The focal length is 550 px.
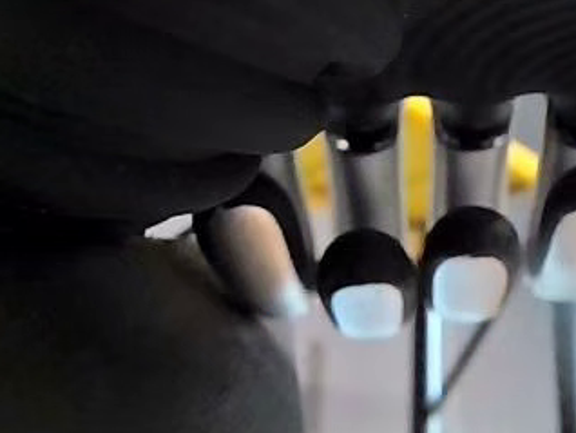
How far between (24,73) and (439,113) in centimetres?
8.2

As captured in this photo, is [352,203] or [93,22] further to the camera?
[352,203]

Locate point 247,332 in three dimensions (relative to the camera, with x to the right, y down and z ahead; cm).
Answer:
(-1.0, 2.8, 13.5)

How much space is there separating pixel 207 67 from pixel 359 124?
5.8 cm

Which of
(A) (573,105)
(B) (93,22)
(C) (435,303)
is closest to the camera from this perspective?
(B) (93,22)

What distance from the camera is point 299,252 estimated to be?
0.120 m

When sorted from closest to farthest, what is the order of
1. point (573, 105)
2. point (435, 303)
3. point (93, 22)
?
1. point (93, 22)
2. point (573, 105)
3. point (435, 303)

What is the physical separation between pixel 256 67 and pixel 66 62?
0.71 inches

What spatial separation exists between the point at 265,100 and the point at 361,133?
0.174ft

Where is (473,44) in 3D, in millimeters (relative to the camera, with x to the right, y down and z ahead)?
(26, -24, 79)

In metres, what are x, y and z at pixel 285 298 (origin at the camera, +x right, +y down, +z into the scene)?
(-0.001, 0.019, 0.129)

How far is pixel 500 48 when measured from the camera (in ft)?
0.255

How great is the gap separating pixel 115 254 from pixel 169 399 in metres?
0.034

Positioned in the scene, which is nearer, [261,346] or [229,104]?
[229,104]

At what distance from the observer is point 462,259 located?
0.380 ft

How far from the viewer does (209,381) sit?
0.123m

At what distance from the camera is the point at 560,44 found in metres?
0.075

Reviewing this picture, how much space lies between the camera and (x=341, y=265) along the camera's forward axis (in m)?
0.117

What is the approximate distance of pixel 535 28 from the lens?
7.3cm

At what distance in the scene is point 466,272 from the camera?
0.117 m

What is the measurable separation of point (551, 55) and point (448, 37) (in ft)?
0.050

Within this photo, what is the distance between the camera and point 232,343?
0.131 meters
